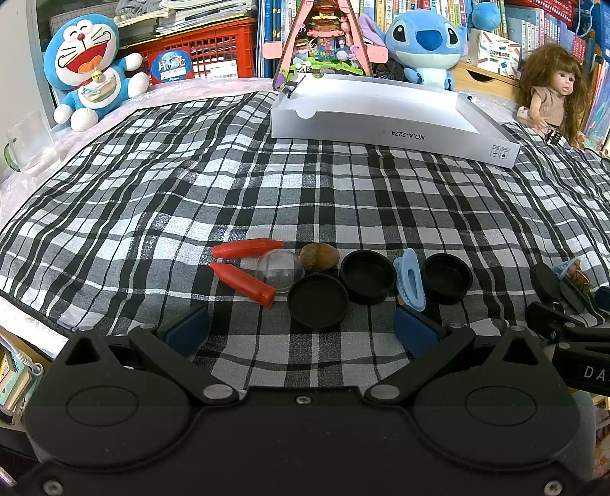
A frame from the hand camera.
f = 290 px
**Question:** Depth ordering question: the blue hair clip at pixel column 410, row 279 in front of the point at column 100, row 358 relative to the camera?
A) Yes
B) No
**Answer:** B)

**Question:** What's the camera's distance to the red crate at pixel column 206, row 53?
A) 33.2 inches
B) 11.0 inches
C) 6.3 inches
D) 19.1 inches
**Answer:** D)

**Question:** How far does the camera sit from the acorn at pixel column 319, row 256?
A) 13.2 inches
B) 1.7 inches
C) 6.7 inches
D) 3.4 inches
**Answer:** C)

